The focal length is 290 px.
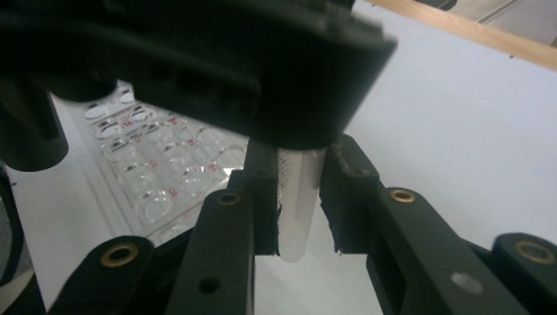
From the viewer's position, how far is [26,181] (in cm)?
24.1

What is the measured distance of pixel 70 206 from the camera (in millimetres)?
224

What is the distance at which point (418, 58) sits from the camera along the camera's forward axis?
0.341 m

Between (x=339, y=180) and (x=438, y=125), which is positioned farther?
(x=438, y=125)

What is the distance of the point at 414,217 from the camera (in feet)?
0.212

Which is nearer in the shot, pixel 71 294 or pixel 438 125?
pixel 71 294

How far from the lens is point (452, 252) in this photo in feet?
0.177

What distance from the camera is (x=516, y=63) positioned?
328 millimetres

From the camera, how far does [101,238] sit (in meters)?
0.206

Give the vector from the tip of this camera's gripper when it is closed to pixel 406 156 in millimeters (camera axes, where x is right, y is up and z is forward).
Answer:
(102, 7, 134)

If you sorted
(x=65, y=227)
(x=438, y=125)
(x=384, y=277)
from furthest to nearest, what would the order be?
(x=438, y=125) > (x=65, y=227) > (x=384, y=277)

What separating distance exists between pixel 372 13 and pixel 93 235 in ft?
1.432

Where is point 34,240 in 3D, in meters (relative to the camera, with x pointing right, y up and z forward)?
(-0.177, -0.061, 0.206)

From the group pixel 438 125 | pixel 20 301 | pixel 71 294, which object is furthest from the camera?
pixel 438 125

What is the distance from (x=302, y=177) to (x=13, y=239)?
249 millimetres

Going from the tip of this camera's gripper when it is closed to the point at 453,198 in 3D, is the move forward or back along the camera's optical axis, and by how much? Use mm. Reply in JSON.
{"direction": "forward", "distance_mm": 107}

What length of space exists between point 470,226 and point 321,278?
11.6 cm

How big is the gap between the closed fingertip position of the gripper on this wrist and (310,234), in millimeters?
105

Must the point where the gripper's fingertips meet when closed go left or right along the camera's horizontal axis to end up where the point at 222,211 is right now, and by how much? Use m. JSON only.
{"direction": "left", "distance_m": 0.022}

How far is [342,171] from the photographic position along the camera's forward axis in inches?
3.03

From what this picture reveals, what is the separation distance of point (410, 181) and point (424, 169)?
0.064ft

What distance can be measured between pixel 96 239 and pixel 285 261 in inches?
5.42

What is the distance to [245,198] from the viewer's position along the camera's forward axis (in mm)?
71

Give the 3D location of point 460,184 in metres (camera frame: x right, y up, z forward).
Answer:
(0.146, -0.022, 0.227)

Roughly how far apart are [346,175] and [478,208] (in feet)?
0.638

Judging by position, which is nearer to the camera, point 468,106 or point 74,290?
point 74,290

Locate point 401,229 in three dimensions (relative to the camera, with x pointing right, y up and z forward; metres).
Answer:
(0.026, -0.015, 0.061)
